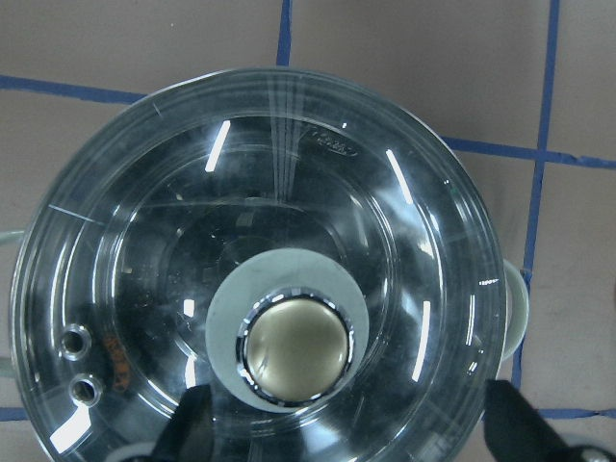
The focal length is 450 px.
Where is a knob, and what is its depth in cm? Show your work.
Location: (295, 348)
Endpoints: (258, 387), (334, 312)
Apparent size = √((334 - 258)² + (387 - 312)²) = 107 px
Actual size ≈ 3.8 cm
Distance = focal length · actual size / apparent size = 450 · 3.8 / 107 = 16.0 cm
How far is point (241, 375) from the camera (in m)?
0.162
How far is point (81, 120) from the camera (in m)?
0.327
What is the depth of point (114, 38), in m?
0.325
